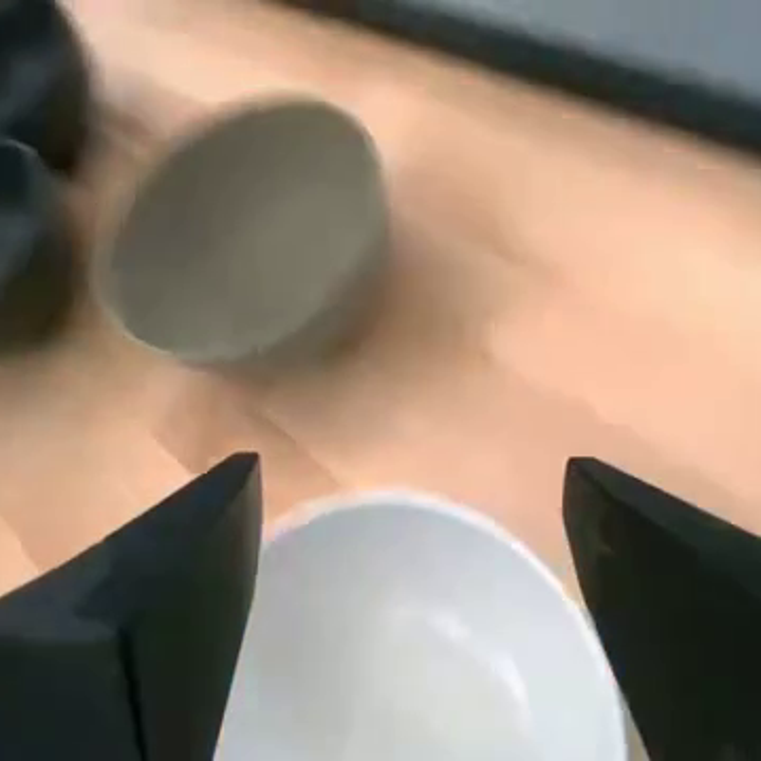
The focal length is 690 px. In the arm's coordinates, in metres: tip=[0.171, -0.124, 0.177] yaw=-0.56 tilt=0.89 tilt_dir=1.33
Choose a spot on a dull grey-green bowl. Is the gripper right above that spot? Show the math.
Dull grey-green bowl: at (244, 235)
Where the gripper would land: (549, 615)
Gap right in the image ~ -0.147 m
Gap up in the image ~ 0.217 m
Image right, in the arm's axes = (cos(yaw), sin(yaw)) = (cos(-0.56), sin(-0.56)) = (0.847, -0.531)
Image up, in the arm's axes = (-sin(yaw), cos(yaw)) = (0.531, 0.847)
Move = gap right * image right + gap up * image up = -0.147 * (0.847, -0.531) + 0.217 * (0.531, 0.847) = (-0.009, 0.262) m
Target = tip + move = (0.171, -0.124) + (-0.009, 0.262) = (0.162, 0.138) m
Length of the move = sqrt((-0.009)**2 + 0.262**2) = 0.262 m
Lined up (within 0.02 m)? 0.262 >= 0.02, so no
